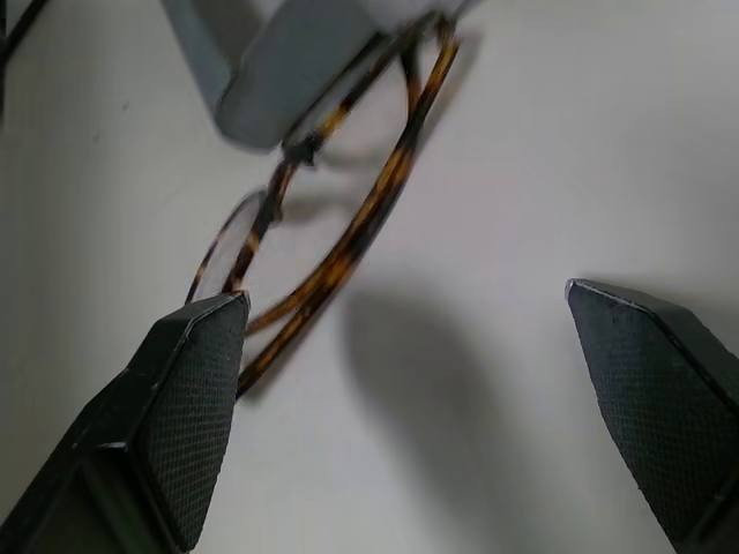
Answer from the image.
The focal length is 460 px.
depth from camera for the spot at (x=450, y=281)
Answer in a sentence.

The distance from the camera to the spot at (x=450, y=281) is 0.117m.

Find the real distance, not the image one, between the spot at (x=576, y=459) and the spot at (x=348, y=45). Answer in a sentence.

A string stretched from the spot at (x=576, y=459) to the spot at (x=348, y=45) would measure 0.127m.

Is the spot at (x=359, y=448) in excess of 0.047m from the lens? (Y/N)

Y

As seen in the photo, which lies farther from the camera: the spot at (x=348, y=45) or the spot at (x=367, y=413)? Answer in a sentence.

Between the spot at (x=367, y=413) and the spot at (x=348, y=45), the one that lies farther from the camera is the spot at (x=348, y=45).

